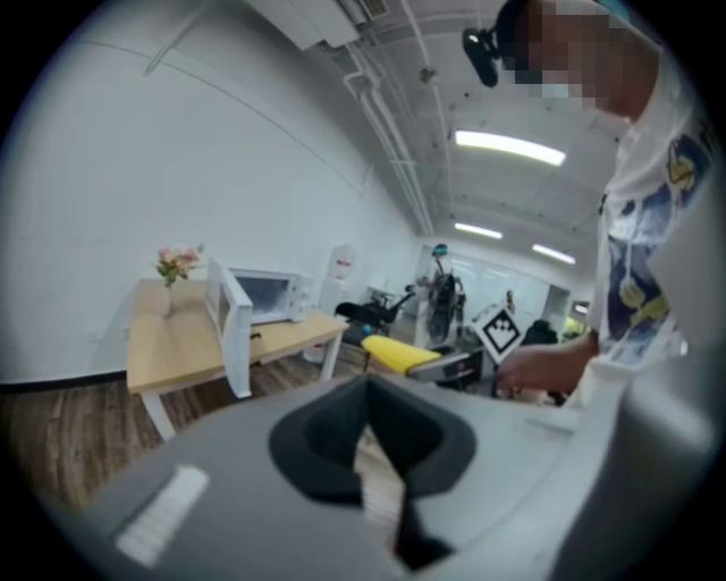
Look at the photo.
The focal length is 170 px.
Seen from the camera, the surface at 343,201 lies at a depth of 2.13 metres.
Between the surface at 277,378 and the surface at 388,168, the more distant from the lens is the surface at 388,168.
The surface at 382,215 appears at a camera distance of 3.20 metres.
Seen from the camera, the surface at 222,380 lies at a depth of 1.06 metres.
